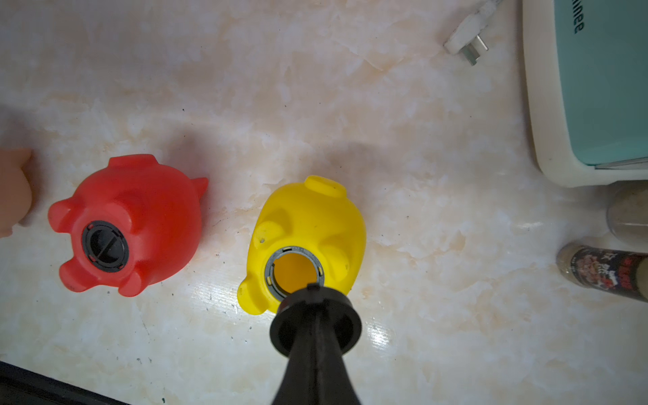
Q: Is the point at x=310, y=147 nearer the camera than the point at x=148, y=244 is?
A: no
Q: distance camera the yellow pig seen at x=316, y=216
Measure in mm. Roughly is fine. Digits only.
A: 172
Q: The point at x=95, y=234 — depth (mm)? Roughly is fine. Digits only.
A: 193
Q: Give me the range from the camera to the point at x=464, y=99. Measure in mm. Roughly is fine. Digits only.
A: 256
